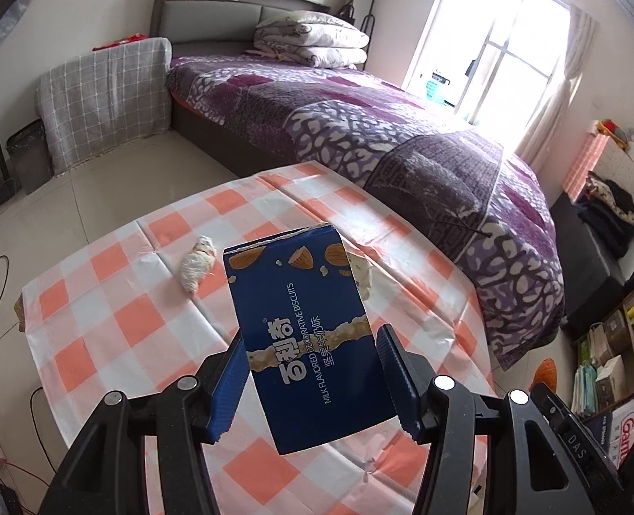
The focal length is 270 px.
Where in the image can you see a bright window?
(495, 52)

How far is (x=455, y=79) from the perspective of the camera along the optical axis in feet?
10.577

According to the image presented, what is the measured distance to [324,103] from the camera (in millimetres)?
693

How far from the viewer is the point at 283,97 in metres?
0.693

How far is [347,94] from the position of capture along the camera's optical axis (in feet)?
2.920

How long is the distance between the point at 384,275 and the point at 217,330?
0.252 meters

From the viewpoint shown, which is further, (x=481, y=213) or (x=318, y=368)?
(x=481, y=213)

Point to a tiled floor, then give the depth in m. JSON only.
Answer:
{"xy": [118, 204], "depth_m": 0.727}

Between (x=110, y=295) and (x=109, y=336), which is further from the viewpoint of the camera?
(x=110, y=295)

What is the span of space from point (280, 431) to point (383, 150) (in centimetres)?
59.2

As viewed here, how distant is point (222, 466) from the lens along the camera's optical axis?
189 millimetres

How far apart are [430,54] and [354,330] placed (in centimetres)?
292.5

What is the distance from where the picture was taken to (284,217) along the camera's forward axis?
17.19 inches

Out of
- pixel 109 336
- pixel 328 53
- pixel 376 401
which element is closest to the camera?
pixel 376 401

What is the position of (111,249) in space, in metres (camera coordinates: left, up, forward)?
(0.308, 0.015, 0.314)

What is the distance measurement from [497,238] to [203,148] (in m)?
1.119

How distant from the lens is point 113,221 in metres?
0.678

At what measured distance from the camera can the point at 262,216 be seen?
0.430 metres

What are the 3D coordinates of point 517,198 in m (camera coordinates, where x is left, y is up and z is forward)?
(-0.611, 0.186, 0.632)
